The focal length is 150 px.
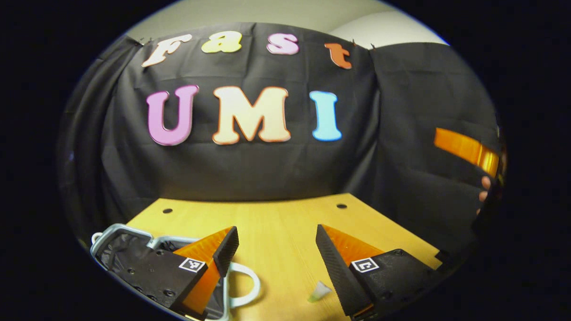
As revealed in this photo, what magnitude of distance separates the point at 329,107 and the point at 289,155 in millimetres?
345

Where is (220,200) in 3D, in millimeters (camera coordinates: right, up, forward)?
(-312, -219, 660)

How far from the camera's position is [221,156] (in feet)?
2.024

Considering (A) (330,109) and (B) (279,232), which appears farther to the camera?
(A) (330,109)

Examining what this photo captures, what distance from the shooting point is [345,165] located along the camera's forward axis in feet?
2.557

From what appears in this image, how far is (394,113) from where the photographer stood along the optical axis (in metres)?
0.675

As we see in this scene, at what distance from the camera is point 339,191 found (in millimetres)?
801

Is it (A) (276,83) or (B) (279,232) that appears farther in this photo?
(A) (276,83)

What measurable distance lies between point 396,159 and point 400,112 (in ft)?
1.092

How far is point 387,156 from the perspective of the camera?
0.710m

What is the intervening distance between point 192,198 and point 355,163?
89.7 centimetres

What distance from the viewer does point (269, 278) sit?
250 millimetres

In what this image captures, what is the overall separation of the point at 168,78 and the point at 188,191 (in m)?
0.666

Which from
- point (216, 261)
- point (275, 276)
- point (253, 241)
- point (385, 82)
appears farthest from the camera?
point (385, 82)

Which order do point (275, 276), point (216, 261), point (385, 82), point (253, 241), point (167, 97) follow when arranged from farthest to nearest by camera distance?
1. point (385, 82)
2. point (167, 97)
3. point (253, 241)
4. point (275, 276)
5. point (216, 261)

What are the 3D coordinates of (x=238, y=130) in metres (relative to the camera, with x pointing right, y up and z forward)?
(-0.200, 0.145, 0.616)

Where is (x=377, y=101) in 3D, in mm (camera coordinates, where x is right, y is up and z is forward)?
(570, 415, 745)

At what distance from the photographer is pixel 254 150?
25.51 inches

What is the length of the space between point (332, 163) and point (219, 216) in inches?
23.66

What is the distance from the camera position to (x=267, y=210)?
0.606 m

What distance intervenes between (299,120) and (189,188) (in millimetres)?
639

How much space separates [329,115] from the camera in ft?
2.328

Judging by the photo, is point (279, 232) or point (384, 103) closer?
point (279, 232)
